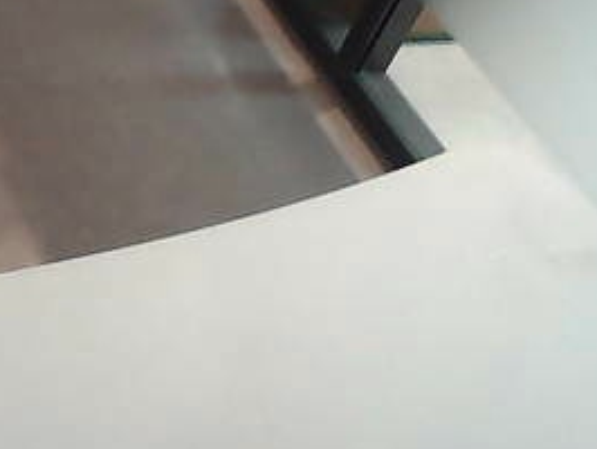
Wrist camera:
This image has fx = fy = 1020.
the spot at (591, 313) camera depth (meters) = 0.61
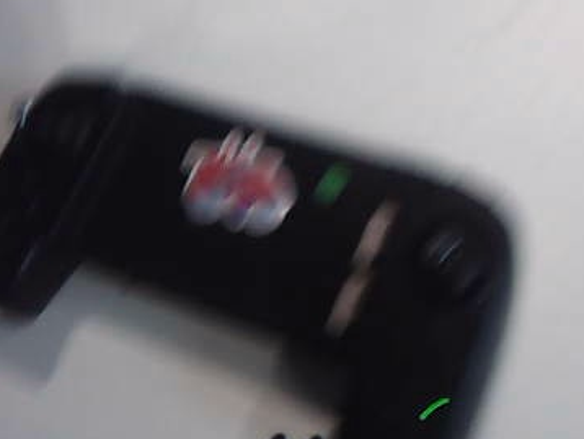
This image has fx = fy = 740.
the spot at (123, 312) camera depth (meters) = 0.33
